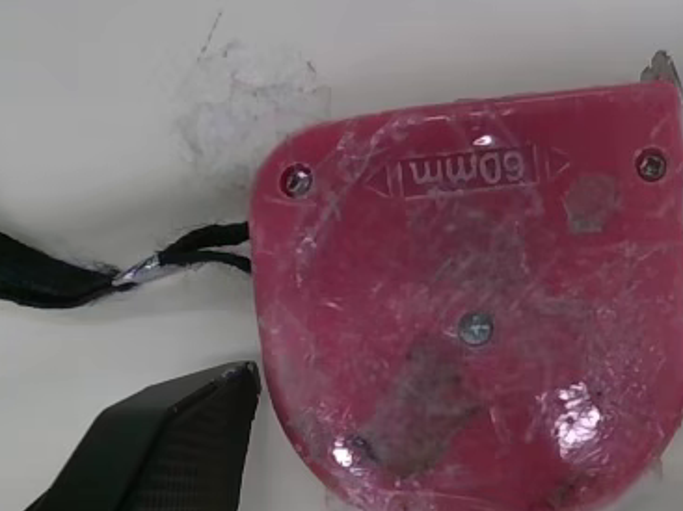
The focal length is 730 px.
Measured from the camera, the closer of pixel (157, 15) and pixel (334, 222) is pixel (334, 222).
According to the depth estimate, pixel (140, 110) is 0.116 meters from the camera.
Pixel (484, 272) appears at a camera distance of 0.089 meters.
